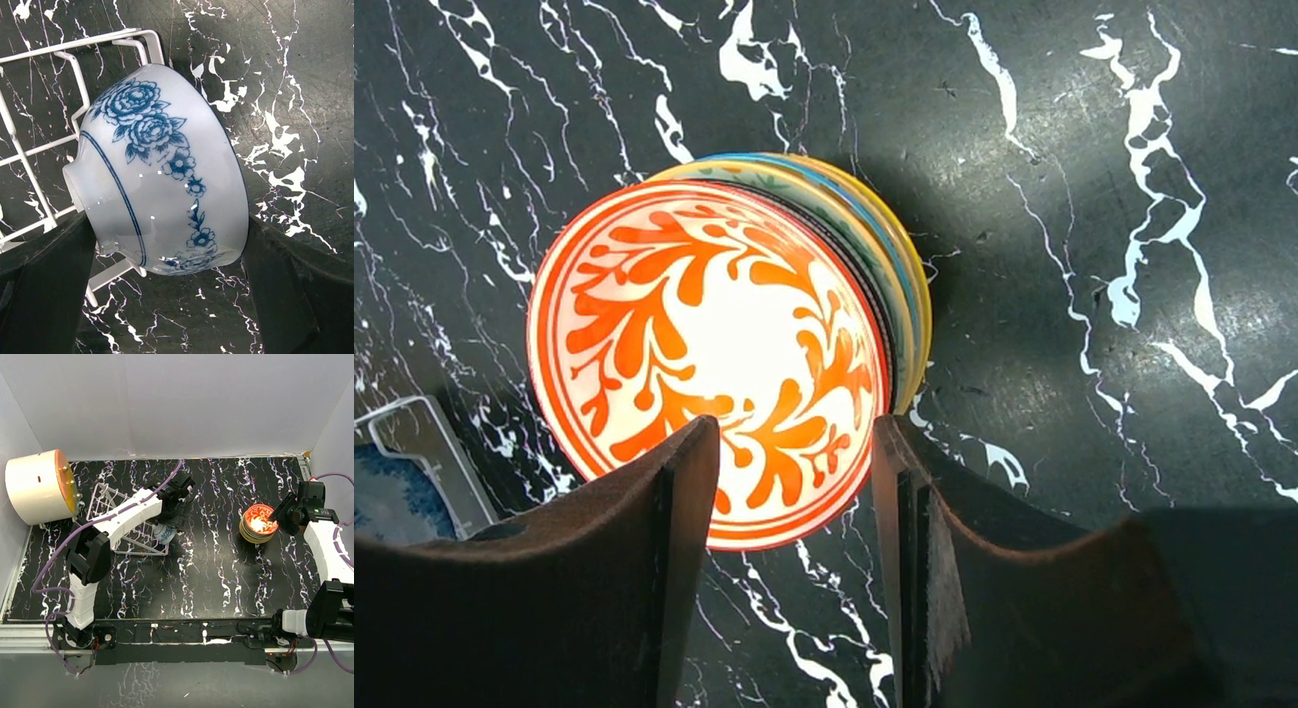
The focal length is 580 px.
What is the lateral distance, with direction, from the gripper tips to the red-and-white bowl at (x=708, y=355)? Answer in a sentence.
My estimate is 1.4 inches to the left.
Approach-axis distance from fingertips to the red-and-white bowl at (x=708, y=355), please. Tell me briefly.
Estimated 2.2 inches.
